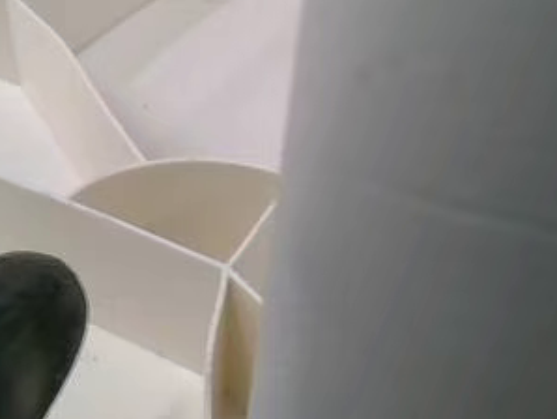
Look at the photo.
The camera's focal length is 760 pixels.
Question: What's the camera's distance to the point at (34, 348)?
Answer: In camera coordinates, the point at (34, 348) has a depth of 0.074 m.

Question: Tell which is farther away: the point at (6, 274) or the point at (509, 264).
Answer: Between the point at (6, 274) and the point at (509, 264), the object deeper in the scene is the point at (6, 274).

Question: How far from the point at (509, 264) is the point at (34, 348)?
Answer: The point at (34, 348) and the point at (509, 264) are 0.046 m apart.

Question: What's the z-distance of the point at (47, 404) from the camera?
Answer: The distance between the lens and the point at (47, 404) is 0.078 m.

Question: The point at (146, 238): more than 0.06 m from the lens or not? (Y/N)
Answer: Y

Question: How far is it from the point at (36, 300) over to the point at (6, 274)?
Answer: From the point at (36, 300) to the point at (6, 274) it is 0.005 m.

